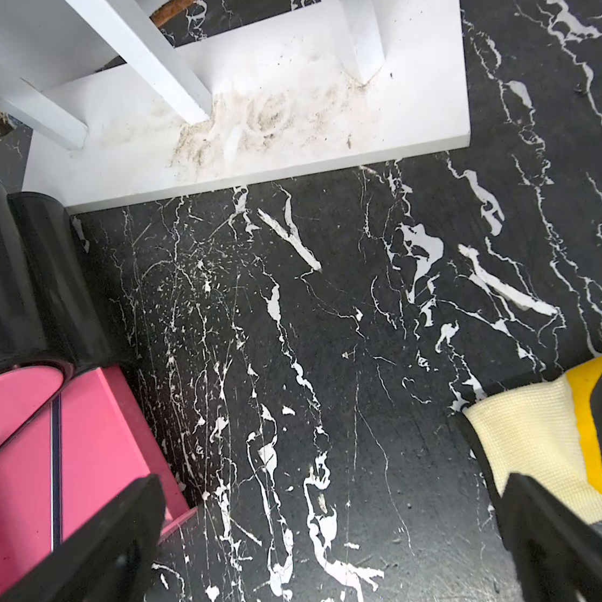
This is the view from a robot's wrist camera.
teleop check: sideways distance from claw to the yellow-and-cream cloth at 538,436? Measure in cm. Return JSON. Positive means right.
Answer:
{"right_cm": 12.0}
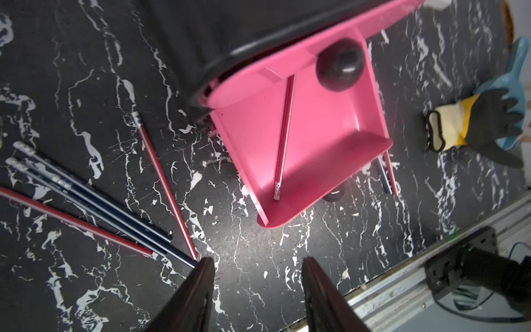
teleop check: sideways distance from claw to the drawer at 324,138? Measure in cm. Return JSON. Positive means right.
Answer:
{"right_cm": 7.8}
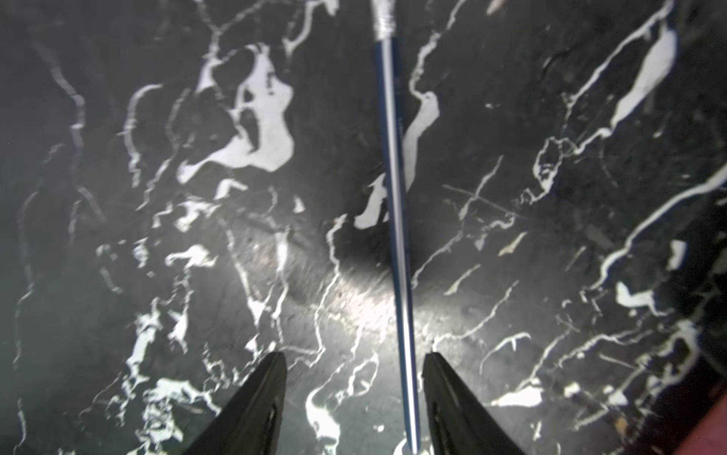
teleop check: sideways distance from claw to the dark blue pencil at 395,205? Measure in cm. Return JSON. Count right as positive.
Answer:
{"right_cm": 1.5}
